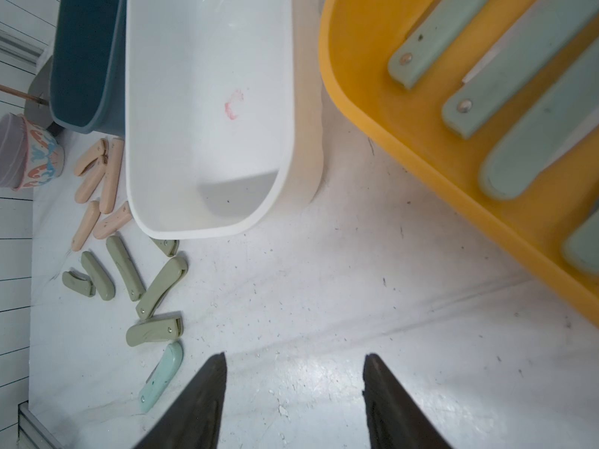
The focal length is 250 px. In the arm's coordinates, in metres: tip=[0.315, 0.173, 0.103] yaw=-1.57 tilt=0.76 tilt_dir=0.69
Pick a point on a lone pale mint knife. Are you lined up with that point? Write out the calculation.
Lone pale mint knife: pixel (161, 375)
Where the gripper would land if lowered straight down: (361, 317)
Error right in the picture: about -0.211 m
Error up in the picture: about -0.083 m
Picture right, in the arm's axes = (cos(yaw), sin(yaw)) = (cos(-1.57), sin(-1.57)) = (0.001, -1.000)
Picture up, in the arm's axes = (-sin(yaw), cos(yaw)) = (1.000, 0.001)
Move = error right * picture right + error up * picture up = -0.211 * (0.001, -1.000) + (-0.083) * (1.000, 0.001) = (-0.083, 0.211) m
New position = tip + move = (0.315, 0.173) + (-0.083, 0.211) = (0.232, 0.384) m
Length of the move = sqrt((-0.083)^2 + 0.211^2) = 0.227 m
Lined up (within 0.02 m)? 0.227 >= 0.02, so no
